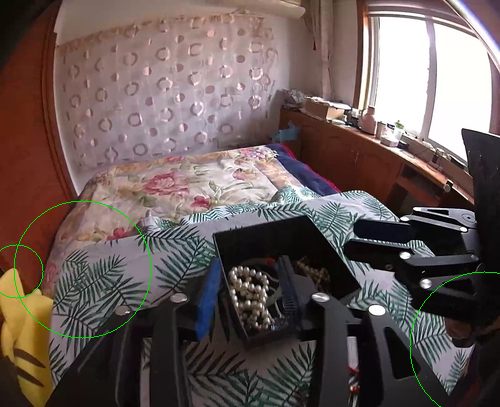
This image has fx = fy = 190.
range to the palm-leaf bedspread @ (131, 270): 230mm.
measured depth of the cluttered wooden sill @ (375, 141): 1117mm.
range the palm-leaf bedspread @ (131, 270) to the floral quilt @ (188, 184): 785mm.
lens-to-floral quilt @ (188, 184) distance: 965mm.
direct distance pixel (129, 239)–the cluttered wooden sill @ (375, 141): 1513mm.
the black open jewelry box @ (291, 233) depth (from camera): 252mm.
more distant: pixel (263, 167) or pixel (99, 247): Pixel (263, 167).
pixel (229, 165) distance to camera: 1170mm.
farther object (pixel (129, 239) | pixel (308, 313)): Pixel (129, 239).
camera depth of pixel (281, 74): 1721mm.
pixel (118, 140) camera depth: 1486mm.
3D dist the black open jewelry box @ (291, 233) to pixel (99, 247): 312mm.
